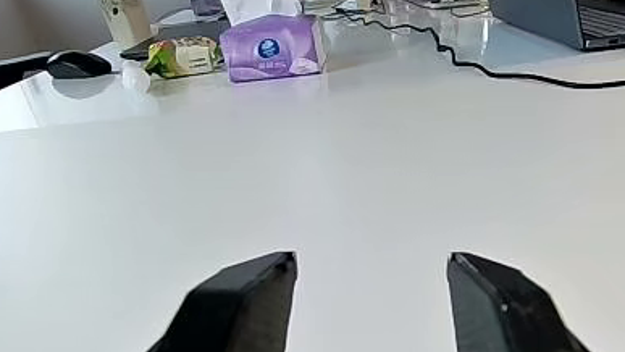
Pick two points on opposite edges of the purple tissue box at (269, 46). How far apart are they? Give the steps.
Real span: about 12.7 cm
Edges: (223, 52), (319, 41)
Span in the image = sqrt((319 - 223)^2 + (52 - 41)^2) = 97 px
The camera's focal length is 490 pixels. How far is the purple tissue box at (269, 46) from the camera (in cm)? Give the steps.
Distance from the camera = focal length * real span / span in the image = 490 * 12.7 / 97 = 64.2 cm
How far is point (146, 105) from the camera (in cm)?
59.7
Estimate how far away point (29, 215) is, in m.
0.354
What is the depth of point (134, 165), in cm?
42.4
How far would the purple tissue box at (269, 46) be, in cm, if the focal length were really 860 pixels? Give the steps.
Distance from the camera = focal length * real span / span in the image = 860 * 12.7 / 97 = 112.6 cm
